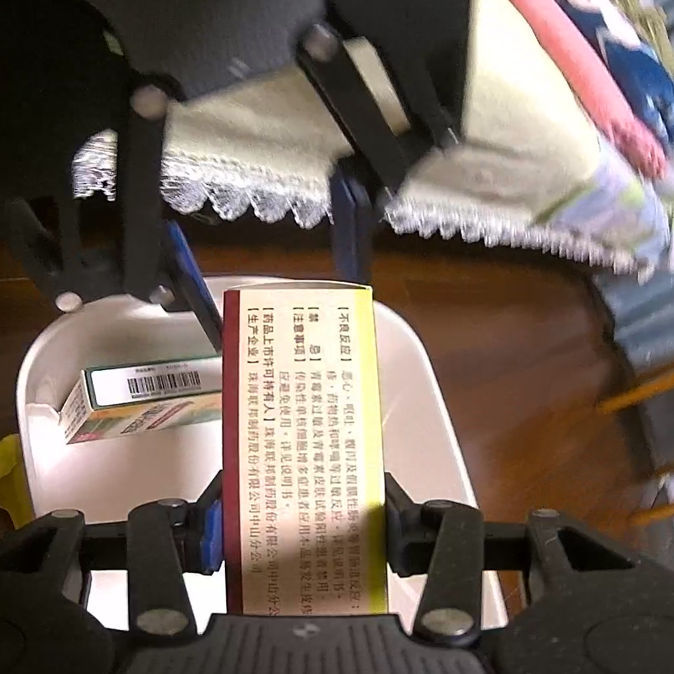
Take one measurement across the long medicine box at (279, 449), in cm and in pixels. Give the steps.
Physical size: about 4.0 cm
Endpoints: (222, 452), (382, 446)
Size in pixels = sqrt((382 - 222)^2 + (452 - 446)^2) = 160 px
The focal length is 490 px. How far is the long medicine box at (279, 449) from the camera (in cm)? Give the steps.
Distance from the camera = focal length * physical size / size in pixels = 490 * 4.0 / 160 = 12.2 cm
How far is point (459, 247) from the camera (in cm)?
98.5
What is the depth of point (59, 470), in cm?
23.6
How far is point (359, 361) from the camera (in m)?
0.128
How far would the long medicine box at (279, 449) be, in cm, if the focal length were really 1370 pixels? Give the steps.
Distance from the camera = focal length * physical size / size in pixels = 1370 * 4.0 / 160 = 34.2 cm
